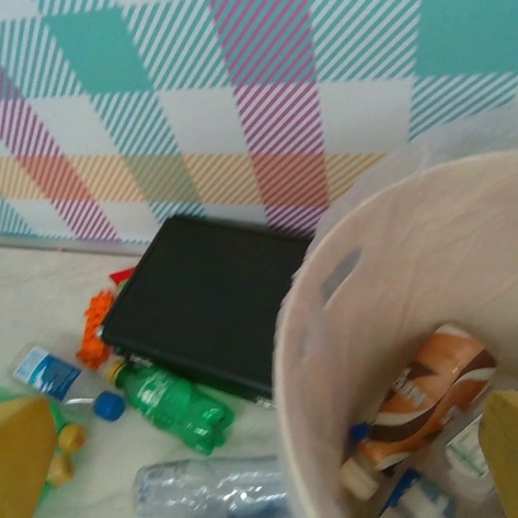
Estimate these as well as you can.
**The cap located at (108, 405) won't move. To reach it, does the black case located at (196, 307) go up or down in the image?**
Down

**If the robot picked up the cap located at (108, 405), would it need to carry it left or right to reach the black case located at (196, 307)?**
Right

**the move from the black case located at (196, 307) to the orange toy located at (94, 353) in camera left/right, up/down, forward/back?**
138 millimeters to the left, 65 millimeters down and 41 millimeters forward

